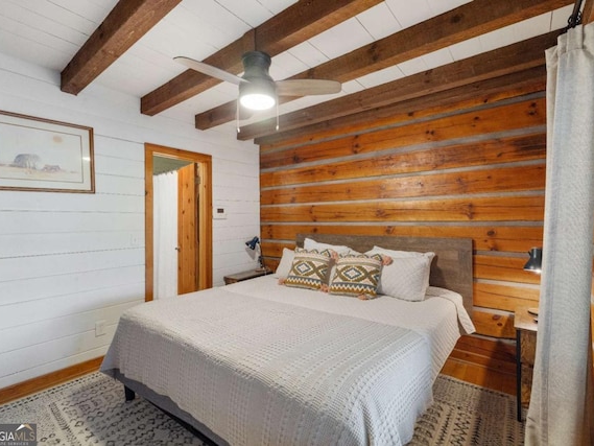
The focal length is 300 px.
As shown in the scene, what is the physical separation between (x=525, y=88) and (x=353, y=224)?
1900 millimetres

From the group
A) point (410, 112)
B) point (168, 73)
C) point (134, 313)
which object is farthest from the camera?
point (410, 112)

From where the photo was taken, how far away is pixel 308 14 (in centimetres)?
161

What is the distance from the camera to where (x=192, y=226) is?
3.97 meters

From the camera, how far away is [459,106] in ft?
8.78

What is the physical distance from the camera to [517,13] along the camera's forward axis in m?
1.53

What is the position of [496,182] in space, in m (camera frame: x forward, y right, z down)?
(2.51, 1.67, -0.34)

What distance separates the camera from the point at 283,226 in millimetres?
4068

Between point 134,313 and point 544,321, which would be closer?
point 544,321

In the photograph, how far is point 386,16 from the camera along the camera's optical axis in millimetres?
1741

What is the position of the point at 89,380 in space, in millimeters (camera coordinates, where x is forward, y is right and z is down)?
(2536, -1707, 1297)

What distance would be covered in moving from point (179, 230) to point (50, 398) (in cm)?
235

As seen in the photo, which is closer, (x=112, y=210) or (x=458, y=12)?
(x=458, y=12)

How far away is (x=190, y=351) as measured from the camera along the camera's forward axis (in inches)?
63.0

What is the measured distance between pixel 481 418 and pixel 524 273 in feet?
3.80

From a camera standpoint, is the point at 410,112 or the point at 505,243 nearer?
the point at 505,243

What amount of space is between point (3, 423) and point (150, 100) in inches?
104

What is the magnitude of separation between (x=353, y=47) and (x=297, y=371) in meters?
2.03

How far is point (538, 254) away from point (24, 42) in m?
3.72

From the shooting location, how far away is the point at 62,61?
233cm

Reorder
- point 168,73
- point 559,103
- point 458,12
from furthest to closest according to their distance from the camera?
1. point 168,73
2. point 458,12
3. point 559,103

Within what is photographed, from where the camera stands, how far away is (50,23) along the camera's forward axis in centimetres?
188

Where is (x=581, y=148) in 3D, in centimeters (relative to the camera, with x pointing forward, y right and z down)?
(127, 122, -32)
